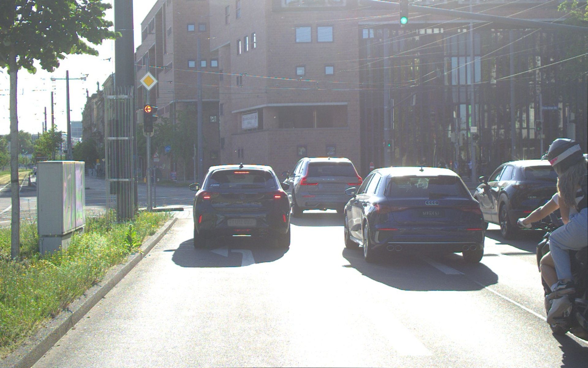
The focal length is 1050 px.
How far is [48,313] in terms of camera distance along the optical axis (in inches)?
368

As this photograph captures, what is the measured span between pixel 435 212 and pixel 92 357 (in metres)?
7.77

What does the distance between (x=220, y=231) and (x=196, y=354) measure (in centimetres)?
954

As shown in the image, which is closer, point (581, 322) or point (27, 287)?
point (581, 322)

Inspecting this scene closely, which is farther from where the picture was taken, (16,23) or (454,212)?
(454,212)

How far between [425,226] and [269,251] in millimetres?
3569

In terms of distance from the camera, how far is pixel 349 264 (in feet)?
51.0

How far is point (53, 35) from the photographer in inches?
524

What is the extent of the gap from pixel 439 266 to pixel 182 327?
651 centimetres

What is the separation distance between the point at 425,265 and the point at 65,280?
577cm

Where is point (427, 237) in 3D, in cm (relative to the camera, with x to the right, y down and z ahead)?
(190, 79, 1478)

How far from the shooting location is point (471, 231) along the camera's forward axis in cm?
1497

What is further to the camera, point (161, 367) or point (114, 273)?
point (114, 273)

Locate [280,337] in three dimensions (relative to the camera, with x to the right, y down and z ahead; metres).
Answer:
(-0.10, 1.35, 9.08)

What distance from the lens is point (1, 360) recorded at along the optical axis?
739cm

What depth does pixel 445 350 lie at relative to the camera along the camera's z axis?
28.3 feet

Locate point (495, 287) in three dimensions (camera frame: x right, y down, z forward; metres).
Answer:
(2.48, 1.30, 12.79)

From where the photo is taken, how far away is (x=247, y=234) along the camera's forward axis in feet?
60.5

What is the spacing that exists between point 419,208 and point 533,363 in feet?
22.8

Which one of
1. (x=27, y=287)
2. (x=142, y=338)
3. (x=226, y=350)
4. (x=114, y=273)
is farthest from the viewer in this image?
(x=114, y=273)

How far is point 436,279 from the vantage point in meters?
13.6

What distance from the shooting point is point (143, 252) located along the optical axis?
16064mm

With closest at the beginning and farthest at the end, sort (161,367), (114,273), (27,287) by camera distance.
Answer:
1. (161,367)
2. (27,287)
3. (114,273)
